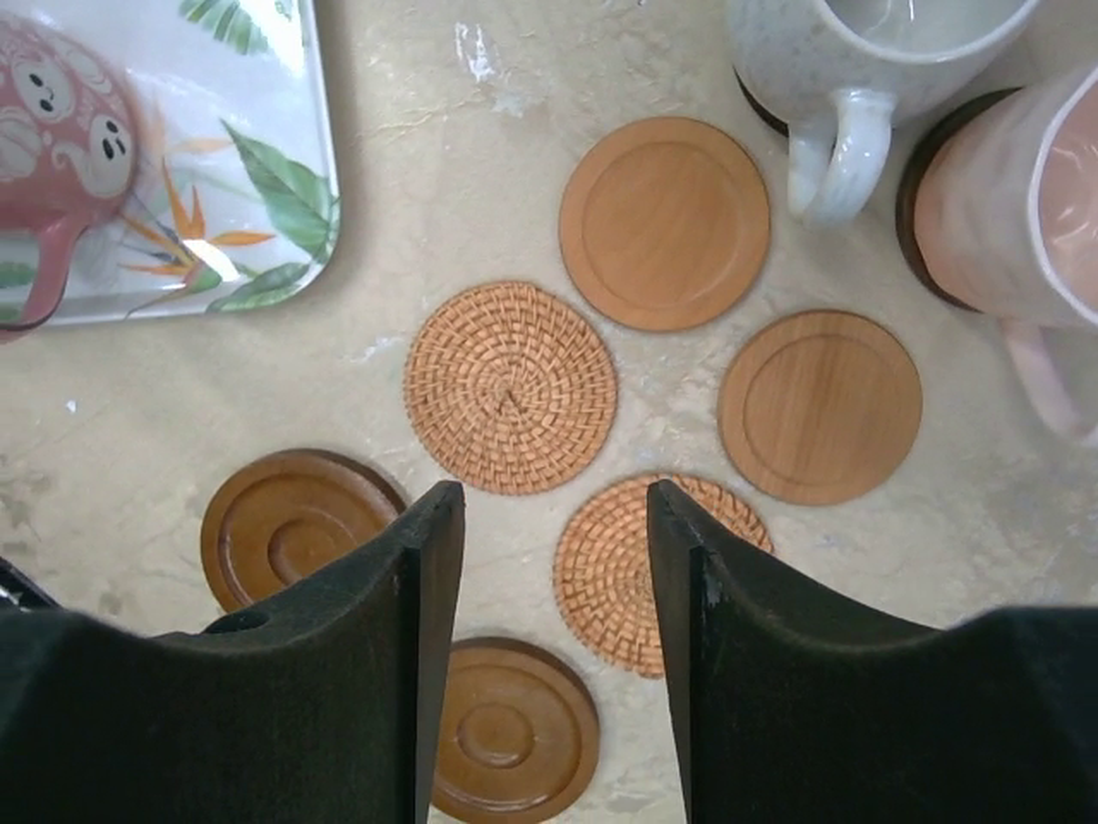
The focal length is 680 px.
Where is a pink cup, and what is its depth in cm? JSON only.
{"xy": [66, 124], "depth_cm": 25.0}
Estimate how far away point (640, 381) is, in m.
0.31
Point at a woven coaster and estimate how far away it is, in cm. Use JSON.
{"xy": [508, 373], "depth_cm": 30.9}
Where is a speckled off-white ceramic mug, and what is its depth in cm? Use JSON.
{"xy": [844, 69], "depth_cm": 20.1}
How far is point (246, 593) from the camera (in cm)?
34.1
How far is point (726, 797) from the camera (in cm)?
8.3
